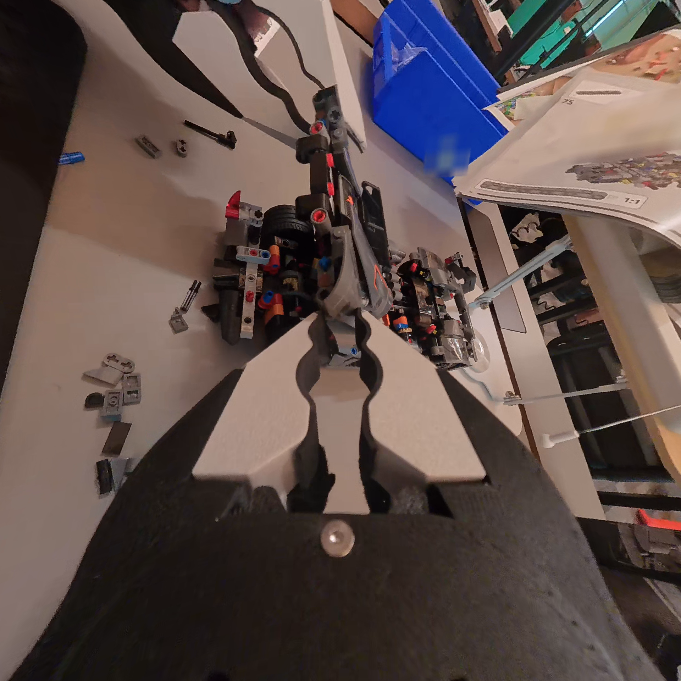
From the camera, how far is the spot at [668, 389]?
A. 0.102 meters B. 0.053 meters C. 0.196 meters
C
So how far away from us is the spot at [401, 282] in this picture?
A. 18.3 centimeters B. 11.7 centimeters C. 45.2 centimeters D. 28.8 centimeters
D
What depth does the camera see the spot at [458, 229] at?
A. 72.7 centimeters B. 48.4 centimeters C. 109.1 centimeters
B
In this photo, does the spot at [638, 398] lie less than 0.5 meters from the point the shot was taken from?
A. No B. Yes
B
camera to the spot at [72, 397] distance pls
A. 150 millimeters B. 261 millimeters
A
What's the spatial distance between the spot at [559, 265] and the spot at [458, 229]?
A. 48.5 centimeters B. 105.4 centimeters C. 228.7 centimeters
C
